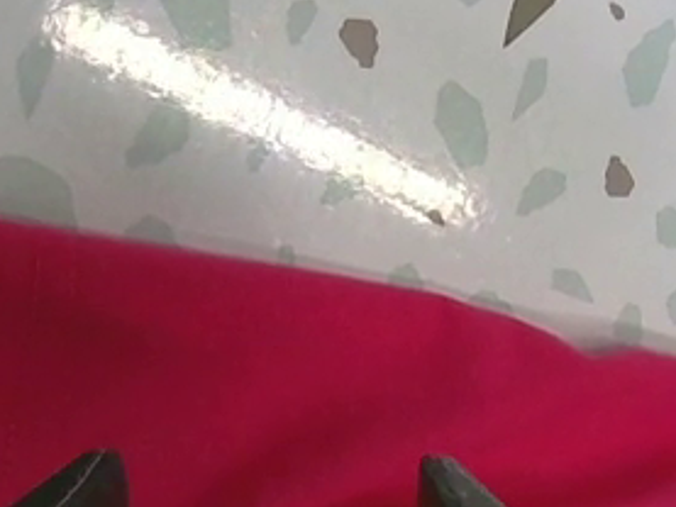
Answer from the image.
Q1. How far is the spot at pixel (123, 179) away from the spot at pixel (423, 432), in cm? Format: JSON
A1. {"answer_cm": 9.2}

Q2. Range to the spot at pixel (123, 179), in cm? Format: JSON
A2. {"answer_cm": 19.3}

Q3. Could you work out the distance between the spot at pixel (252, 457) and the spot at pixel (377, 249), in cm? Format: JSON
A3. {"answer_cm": 5.5}

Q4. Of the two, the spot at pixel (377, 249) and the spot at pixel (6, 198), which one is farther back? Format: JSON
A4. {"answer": "spot at pixel (377, 249)"}

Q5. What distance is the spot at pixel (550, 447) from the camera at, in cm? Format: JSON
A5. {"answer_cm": 23.6}

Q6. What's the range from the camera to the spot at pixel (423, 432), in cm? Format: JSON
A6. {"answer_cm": 22.6}

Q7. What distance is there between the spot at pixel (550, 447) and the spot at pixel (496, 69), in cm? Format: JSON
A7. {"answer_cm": 9.3}

